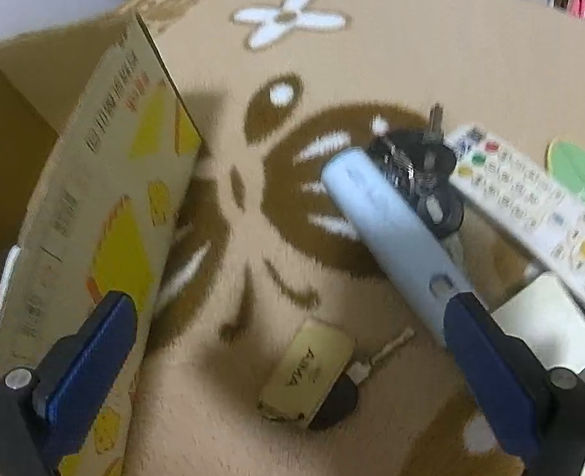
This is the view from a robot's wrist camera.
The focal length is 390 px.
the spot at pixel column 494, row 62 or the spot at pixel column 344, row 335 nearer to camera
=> Comparing how far the spot at pixel column 494, row 62 and the spot at pixel column 344, row 335 are from the camera, the nearer is the spot at pixel column 344, row 335.
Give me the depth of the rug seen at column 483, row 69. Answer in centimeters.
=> Measured from the camera, the rug seen at column 483, row 69 is 23.8 cm away.
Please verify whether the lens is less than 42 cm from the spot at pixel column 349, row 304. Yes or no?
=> yes
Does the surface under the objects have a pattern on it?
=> Yes, it has a pattern on it.
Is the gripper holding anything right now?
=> No, the gripper isn't holding anything.
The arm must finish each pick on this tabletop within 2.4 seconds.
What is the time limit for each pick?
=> 2.4 seconds
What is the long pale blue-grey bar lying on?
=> The beige patterned surface
